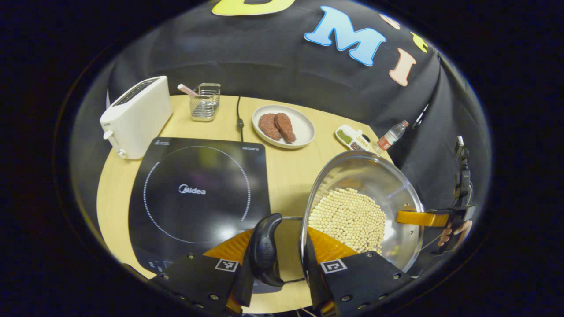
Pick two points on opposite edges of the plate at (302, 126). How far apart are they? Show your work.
Actual size ≈ 21.9 cm
Edges: (252, 119), (315, 134)
Size in the image = √((315 − 252)² + (134 − 119)²) = 65 px
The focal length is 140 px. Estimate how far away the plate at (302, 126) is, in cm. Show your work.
Distance = focal length × actual size ÷ size in the image = 140 × 21.9 ÷ 65 = 47.2 cm
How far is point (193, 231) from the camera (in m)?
0.17
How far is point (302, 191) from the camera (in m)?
0.34
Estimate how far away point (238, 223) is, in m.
0.21
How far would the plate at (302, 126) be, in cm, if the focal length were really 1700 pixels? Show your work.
Distance = focal length × actual size ÷ size in the image = 1700 × 21.9 ÷ 65 = 572.8 cm
